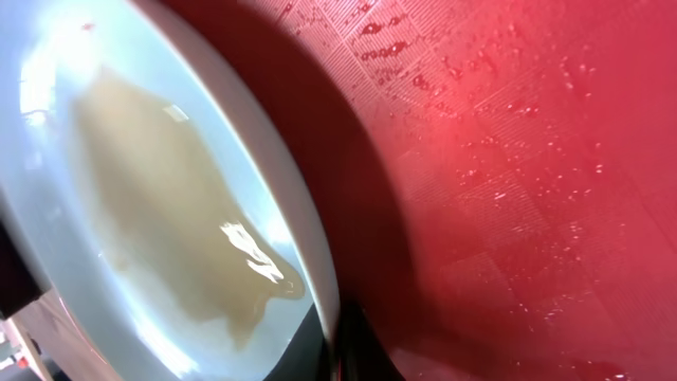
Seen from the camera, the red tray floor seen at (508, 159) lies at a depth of six centimetres.
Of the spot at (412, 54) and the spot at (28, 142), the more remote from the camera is the spot at (28, 142).
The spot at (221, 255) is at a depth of eleven centimetres.
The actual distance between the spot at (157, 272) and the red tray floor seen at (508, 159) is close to fourteen centimetres.
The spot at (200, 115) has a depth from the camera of nine centimetres.
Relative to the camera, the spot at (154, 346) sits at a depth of sixteen centimetres.
